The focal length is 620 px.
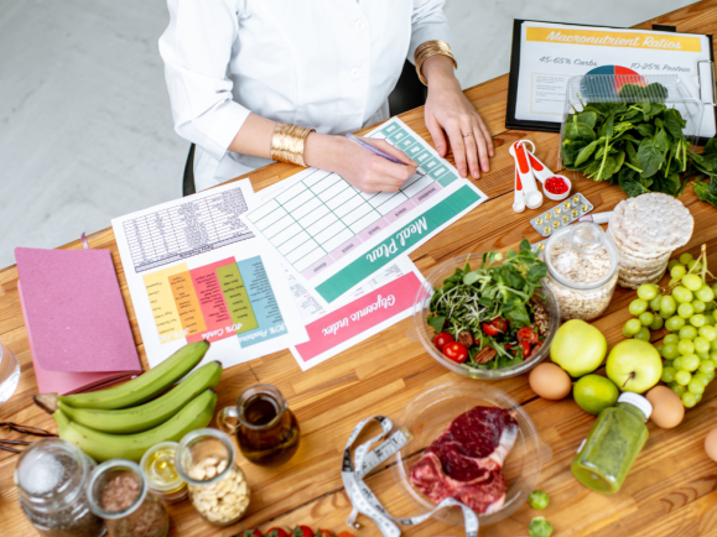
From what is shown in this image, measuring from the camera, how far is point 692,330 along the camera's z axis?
102 centimetres

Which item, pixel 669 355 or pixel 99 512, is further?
pixel 669 355

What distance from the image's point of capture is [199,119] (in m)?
1.36

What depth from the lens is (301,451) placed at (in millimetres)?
1022

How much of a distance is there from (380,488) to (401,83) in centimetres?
116

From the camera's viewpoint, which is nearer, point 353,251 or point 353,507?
point 353,507

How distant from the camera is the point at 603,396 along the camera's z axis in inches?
38.7

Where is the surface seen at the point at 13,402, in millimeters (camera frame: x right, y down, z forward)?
(-607, 236, 1088)

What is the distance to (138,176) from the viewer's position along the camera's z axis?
2657 mm

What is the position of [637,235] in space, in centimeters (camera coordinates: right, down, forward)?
(47, -6, 104)

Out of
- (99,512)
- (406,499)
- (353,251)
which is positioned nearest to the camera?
(99,512)

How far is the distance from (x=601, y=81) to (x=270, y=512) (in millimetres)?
1064

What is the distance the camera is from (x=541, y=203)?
125cm

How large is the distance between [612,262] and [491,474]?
0.39 meters

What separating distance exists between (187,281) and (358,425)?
447mm

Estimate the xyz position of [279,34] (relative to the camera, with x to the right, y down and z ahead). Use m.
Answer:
(-0.17, -0.50, 1.31)

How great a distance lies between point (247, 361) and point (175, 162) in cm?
181

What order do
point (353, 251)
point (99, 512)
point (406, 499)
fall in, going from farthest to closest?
1. point (353, 251)
2. point (406, 499)
3. point (99, 512)

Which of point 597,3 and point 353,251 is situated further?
point 597,3

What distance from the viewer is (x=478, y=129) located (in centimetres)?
133

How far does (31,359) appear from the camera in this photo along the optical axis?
1.13 meters

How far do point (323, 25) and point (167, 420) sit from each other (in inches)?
34.0

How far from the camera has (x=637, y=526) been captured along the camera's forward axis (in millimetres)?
922
